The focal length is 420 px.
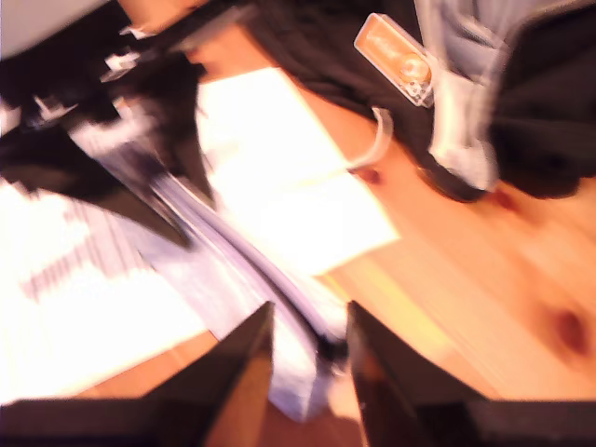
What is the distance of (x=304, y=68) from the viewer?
38.6cm

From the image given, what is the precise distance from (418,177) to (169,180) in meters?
0.207

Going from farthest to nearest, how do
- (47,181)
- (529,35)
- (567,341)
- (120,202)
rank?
(529,35) → (567,341) → (120,202) → (47,181)

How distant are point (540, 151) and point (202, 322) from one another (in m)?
0.260

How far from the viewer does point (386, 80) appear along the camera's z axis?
39.1 centimetres

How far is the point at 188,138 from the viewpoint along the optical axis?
0.206 meters

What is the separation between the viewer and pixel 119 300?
0.275 metres

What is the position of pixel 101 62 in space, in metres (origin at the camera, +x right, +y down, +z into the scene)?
(-0.083, -0.067, 0.174)

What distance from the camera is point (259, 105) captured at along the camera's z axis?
14.66 inches

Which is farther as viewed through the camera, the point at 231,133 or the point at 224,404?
the point at 231,133

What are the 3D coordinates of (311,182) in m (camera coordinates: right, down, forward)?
(0.006, -0.035, 0.333)

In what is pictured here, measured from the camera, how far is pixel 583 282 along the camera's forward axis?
0.303 meters

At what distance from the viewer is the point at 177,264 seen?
0.285 m

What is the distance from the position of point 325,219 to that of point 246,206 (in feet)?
0.199

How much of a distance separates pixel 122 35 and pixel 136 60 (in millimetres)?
12

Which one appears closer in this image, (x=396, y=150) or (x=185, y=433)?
(x=185, y=433)

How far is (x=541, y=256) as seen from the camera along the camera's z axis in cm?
31.2
